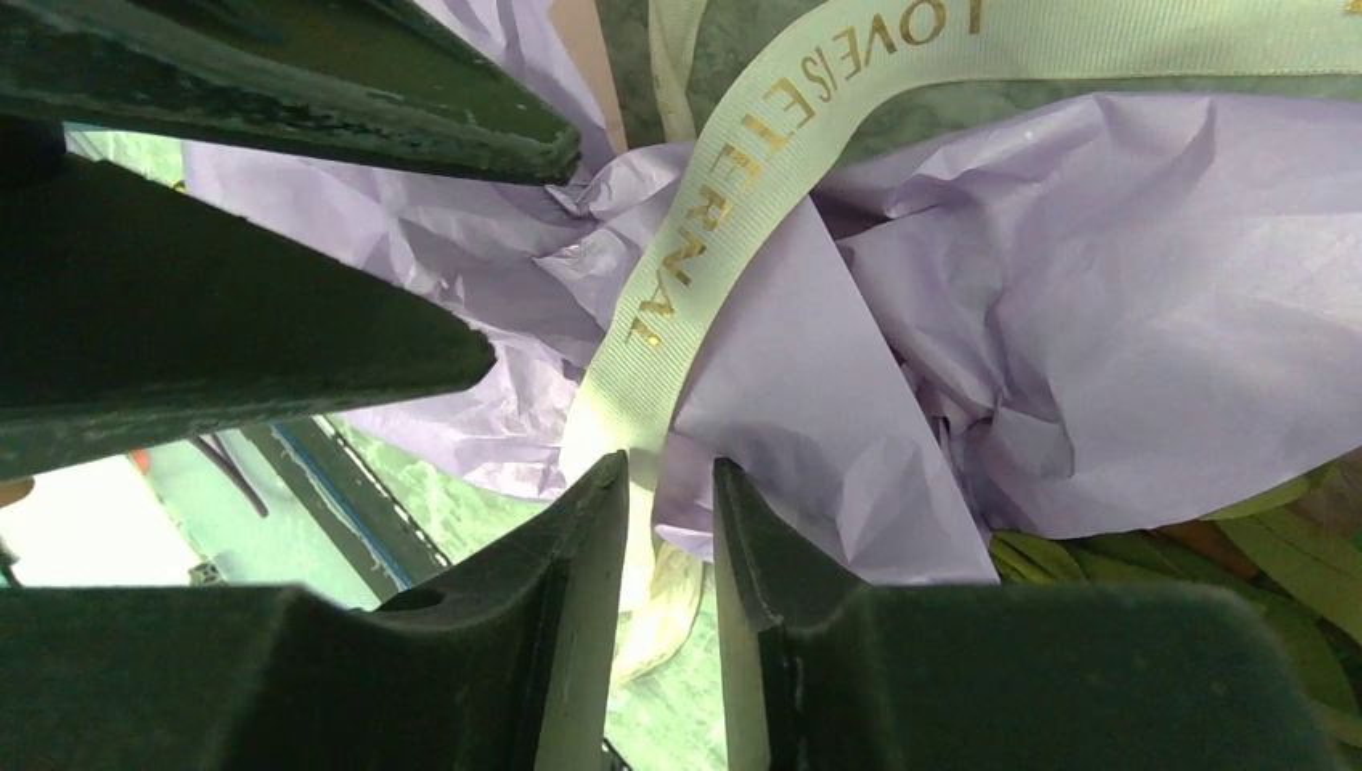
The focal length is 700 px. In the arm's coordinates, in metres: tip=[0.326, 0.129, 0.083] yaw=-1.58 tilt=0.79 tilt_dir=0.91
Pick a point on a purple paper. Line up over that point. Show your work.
Purple paper: pixel (1052, 357)
Going straight down, the gripper lands at: (672, 466)
Gap right in the picture ≈ 0.066 m
Gap up in the picture ≈ 0.037 m
Picture right, in the arm's axes = (cos(yaw), sin(yaw)) = (cos(-1.58), sin(-1.58)) = (-0.009, -1.000)
Picture up, in the arm's axes = (-sin(yaw), cos(yaw)) = (1.000, -0.009)
Move = gap right × picture right + gap up × picture up = 0.066 × (-0.009, -1.000) + 0.037 × (1.000, -0.009) = (0.036, -0.066) m
New position = tip + move = (0.326, 0.129) + (0.036, -0.066) = (0.362, 0.063) m
Length of the move = √(0.036² + (-0.066)²) = 0.075 m
Lined up before moving (within 0.02 m)? 0.075 ≥ 0.02, so no
